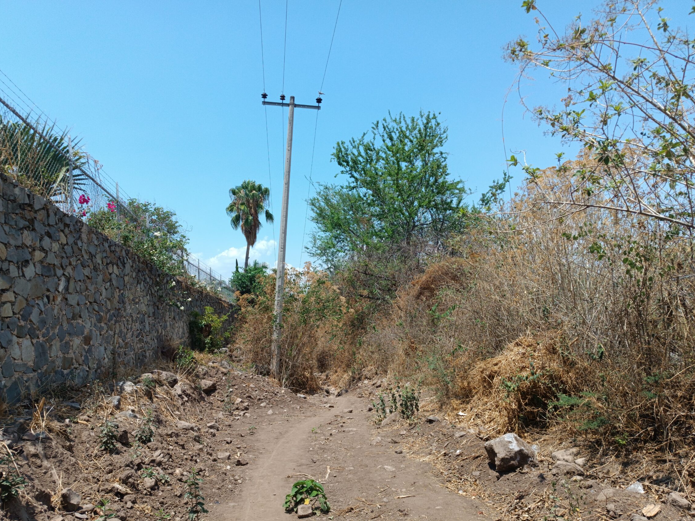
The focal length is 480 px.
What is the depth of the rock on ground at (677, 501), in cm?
362.1
